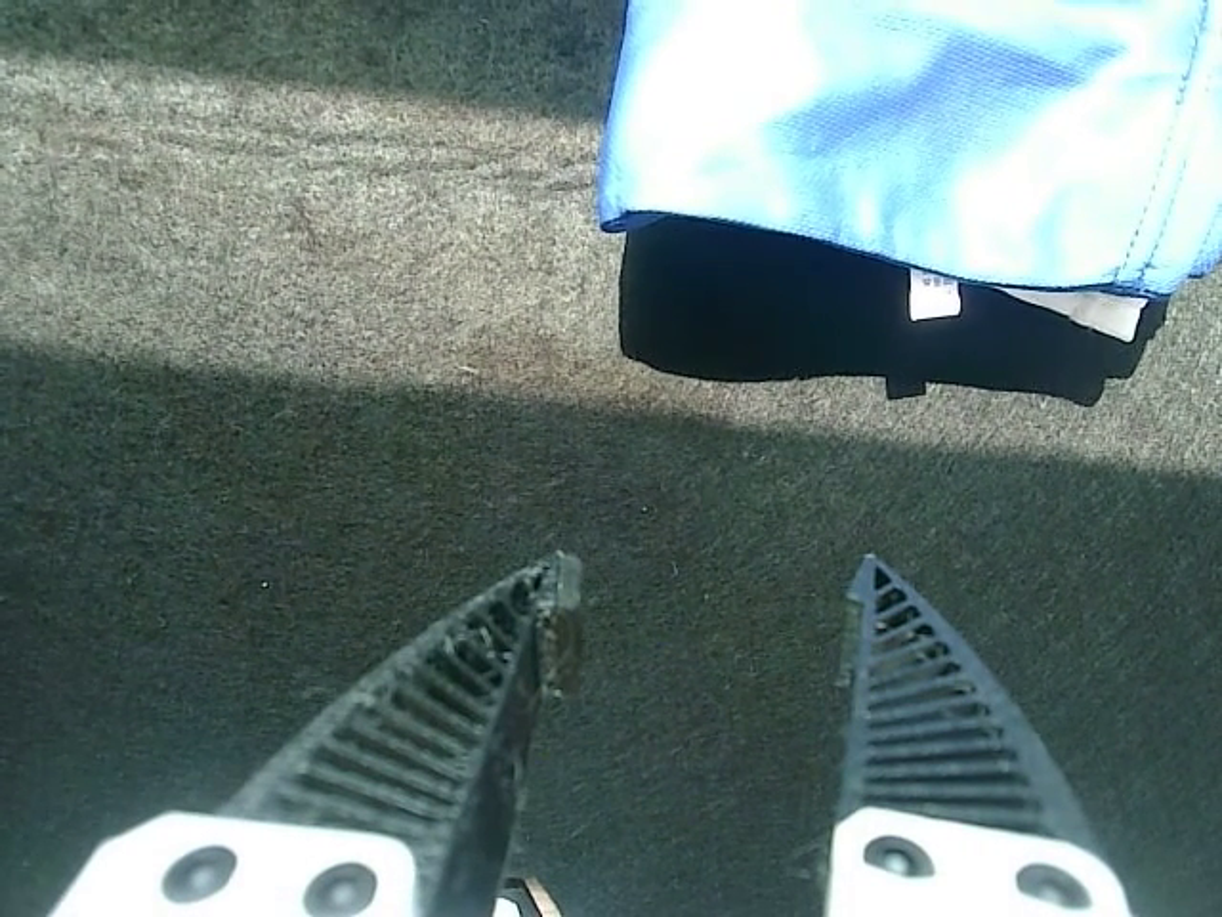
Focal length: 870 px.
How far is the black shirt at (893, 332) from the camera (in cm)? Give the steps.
Physical size: about 17.2 cm
Opposite edges: (618, 286), (1133, 372)
Apparent size = sqrt((1133 - 618)^2 + (372 - 286)^2) = 522 px
Depth = focal length * physical size / apparent size = 870 * 17.2 / 522 = 28.7 cm
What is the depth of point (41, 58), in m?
0.246
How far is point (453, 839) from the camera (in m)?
0.083
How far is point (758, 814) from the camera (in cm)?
26.8
